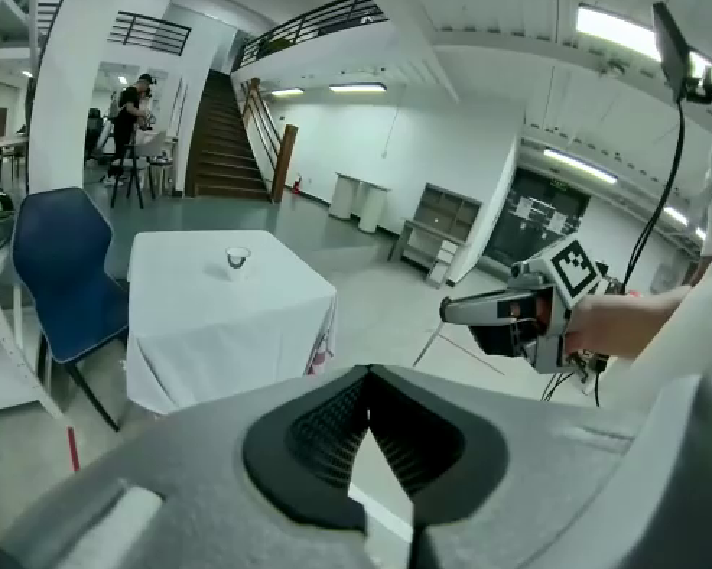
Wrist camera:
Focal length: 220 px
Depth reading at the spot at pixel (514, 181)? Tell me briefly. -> I'd say 4.07 m.
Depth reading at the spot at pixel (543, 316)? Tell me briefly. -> I'd say 0.20 m.
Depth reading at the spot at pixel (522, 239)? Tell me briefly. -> I'd say 4.30 m.
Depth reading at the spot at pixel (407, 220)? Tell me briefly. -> I'd say 3.00 m.
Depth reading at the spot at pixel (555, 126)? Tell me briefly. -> I'd say 1.98 m.
